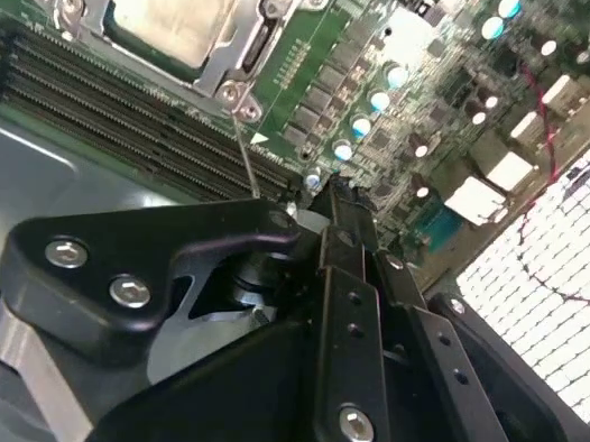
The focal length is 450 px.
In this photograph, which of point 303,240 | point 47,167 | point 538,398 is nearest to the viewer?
point 538,398

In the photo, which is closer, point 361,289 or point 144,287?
point 144,287

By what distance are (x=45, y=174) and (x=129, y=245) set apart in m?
0.158

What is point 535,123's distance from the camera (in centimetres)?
18.6

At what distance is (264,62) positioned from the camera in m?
0.188

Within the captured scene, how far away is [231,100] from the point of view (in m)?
0.196

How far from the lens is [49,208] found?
205mm

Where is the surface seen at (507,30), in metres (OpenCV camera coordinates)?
(0.087, -0.078, 0.180)

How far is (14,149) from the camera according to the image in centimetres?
20.7

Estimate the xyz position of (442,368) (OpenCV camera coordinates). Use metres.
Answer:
(0.027, 0.027, 0.080)

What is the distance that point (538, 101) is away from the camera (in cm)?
18.3

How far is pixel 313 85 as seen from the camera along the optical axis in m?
0.193

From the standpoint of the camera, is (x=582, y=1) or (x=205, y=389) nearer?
(x=205, y=389)

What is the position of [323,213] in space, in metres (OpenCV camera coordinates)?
(0.009, -0.002, 0.145)

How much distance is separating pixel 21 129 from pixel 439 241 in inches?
8.22

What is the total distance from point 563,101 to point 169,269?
17.8 cm

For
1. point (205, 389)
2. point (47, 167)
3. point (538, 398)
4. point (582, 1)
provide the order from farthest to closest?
point (47, 167)
point (582, 1)
point (538, 398)
point (205, 389)

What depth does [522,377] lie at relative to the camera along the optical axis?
0.312 feet

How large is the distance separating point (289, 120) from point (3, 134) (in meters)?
0.131

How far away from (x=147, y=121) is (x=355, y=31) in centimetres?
10.1

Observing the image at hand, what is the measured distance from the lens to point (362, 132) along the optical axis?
0.199 meters

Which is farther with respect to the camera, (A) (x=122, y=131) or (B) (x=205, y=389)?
(A) (x=122, y=131)

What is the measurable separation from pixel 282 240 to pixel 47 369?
0.054 m
